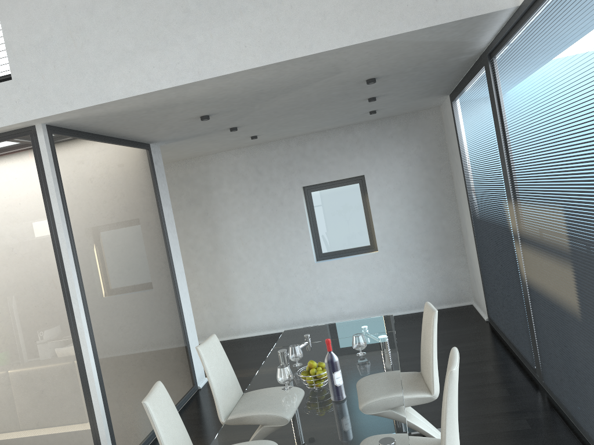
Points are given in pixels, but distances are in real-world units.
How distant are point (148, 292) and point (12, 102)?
2.06 m

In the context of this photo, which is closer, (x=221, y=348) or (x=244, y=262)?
(x=221, y=348)

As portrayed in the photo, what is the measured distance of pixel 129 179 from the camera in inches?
193

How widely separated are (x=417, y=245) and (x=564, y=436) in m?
3.87

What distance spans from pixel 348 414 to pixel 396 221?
4.77 meters

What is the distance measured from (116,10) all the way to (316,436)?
2.91 meters

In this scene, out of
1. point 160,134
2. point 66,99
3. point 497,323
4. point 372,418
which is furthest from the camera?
point 497,323

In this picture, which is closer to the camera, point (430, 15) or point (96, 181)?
point (430, 15)

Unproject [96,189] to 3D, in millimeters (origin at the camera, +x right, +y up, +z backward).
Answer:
(-1674, 273, -4285)

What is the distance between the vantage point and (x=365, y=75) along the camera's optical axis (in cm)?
410

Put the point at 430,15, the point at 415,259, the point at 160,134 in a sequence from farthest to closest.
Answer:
1. the point at 415,259
2. the point at 160,134
3. the point at 430,15

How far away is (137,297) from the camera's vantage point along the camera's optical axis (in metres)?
4.65

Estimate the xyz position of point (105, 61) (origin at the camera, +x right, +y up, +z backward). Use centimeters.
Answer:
(-128, 108, -345)

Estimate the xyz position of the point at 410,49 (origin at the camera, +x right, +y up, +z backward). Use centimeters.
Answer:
(79, 120, -357)

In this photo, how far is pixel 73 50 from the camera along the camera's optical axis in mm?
3476

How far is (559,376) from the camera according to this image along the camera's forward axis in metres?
3.57

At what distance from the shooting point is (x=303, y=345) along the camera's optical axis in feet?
12.7

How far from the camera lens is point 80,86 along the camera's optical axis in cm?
349

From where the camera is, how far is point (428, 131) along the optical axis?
6.92 m

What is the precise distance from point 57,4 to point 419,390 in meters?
3.51

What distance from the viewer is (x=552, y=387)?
12.5 ft

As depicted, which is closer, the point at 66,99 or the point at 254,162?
the point at 66,99

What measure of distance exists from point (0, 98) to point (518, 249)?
4003mm
